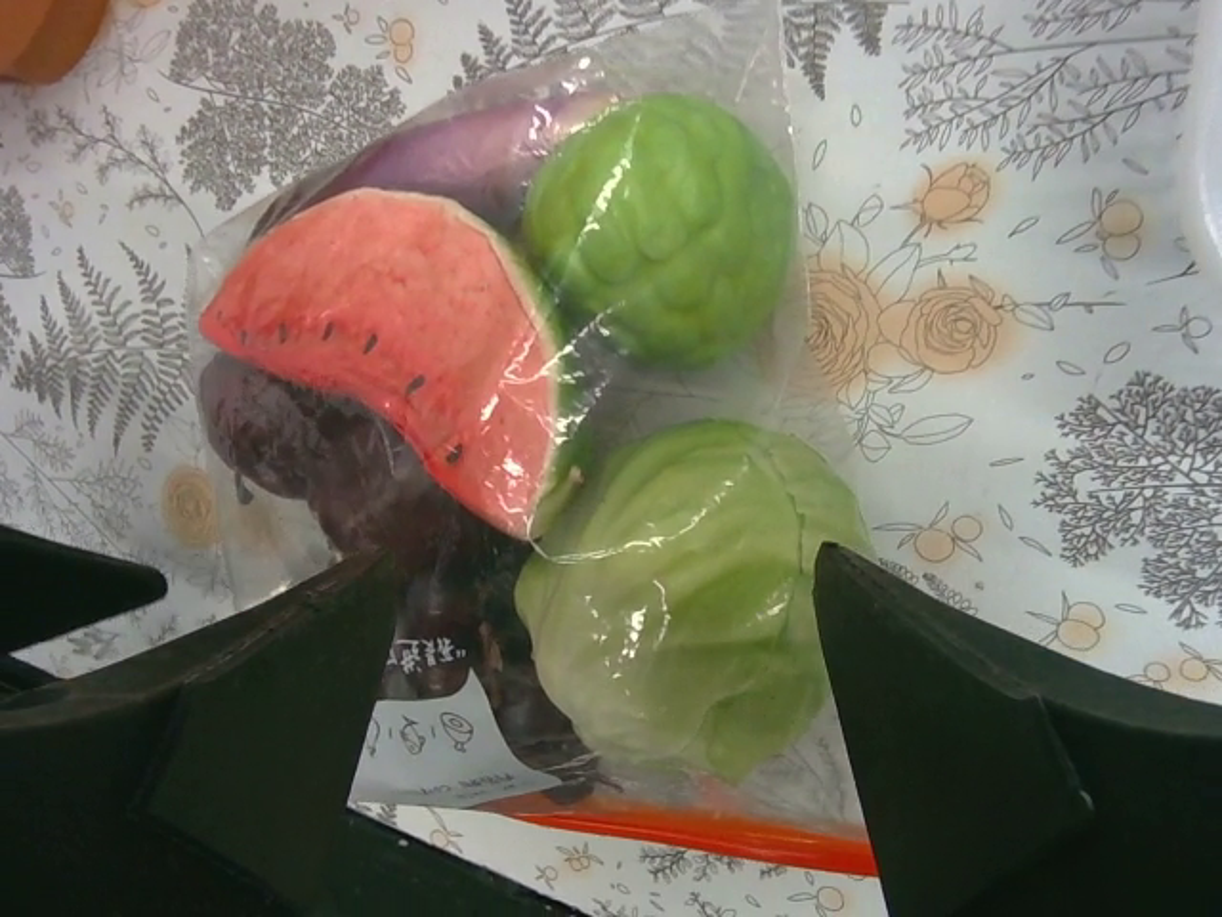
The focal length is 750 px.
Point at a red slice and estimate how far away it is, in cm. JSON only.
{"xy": [384, 300], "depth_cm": 20.6}
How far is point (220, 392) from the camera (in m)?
0.24
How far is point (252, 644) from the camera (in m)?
0.09
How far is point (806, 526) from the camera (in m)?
0.17
